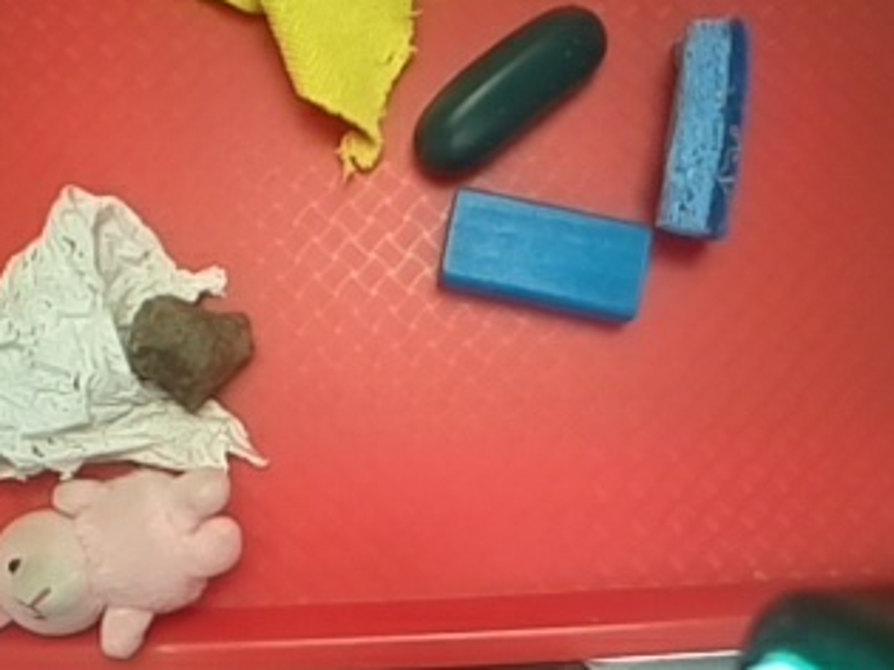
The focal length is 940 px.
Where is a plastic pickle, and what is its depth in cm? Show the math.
Position in the image: (512, 89)
Endpoints: (419, 162), (598, 18)
Span in pixels = √((598 - 419)² + (162 - 18)²) = 230 px
Physical span ≈ 7.2 cm
Distance from the camera = focal length · physical span / span in pixels = 940 · 7.2 / 230 = 29.4 cm
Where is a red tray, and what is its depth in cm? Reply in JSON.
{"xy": [815, 418], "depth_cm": 29.5}
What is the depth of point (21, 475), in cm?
28.7
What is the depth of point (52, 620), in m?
0.28
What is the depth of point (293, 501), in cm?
29.1
